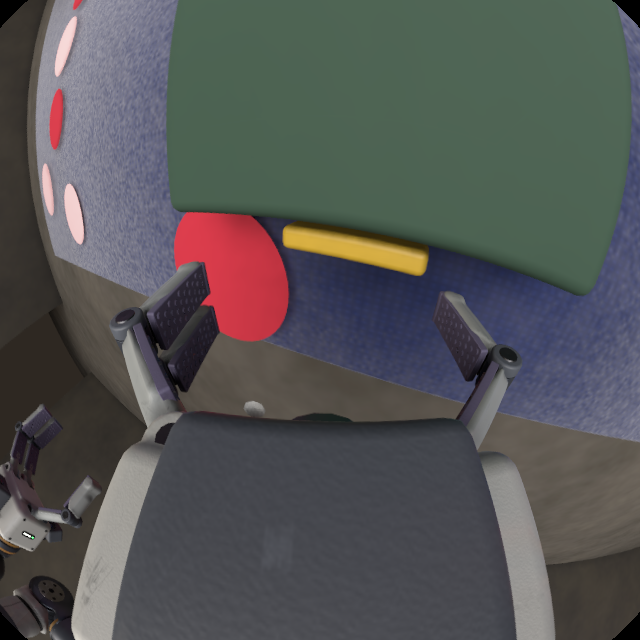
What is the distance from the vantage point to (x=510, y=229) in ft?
0.270

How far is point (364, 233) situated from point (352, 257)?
0.050ft

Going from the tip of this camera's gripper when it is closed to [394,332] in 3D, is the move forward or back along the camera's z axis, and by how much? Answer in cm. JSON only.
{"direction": "forward", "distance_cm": 8.4}

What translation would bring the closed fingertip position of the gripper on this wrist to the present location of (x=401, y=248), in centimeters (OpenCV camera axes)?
(3.7, -2.5, -1.4)

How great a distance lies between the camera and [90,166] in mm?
268

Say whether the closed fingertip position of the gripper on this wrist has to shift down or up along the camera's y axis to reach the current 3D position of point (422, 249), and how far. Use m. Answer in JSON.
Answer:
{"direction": "up", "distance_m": 0.025}

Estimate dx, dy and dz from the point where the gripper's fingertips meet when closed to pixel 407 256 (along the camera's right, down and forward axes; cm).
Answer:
(4.0, -2.1, -1.5)

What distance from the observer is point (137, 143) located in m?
0.212

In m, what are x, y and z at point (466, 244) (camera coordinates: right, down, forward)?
(0.062, -0.032, 0.095)

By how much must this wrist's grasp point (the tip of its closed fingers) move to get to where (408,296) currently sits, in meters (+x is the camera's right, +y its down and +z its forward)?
(0.067, -0.009, 0.062)

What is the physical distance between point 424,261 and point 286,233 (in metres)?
0.074

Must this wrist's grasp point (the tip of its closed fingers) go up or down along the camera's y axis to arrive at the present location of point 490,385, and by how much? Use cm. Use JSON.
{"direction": "down", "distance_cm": 3.2}

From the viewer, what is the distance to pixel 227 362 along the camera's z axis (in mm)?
371

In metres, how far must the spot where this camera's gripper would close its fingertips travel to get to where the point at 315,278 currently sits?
0.092

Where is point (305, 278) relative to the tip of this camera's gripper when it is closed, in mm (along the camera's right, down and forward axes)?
(-15, -26, 92)

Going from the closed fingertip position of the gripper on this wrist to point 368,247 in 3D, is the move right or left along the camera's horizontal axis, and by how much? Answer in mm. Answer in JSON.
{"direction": "right", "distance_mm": 22}

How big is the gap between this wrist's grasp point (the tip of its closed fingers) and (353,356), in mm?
128

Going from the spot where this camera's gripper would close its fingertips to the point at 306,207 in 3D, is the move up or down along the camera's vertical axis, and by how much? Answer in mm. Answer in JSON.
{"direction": "up", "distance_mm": 43}

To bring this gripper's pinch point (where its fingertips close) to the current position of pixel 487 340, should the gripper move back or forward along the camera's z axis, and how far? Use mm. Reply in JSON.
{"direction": "back", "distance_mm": 40}

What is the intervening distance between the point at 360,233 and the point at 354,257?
1.4 centimetres
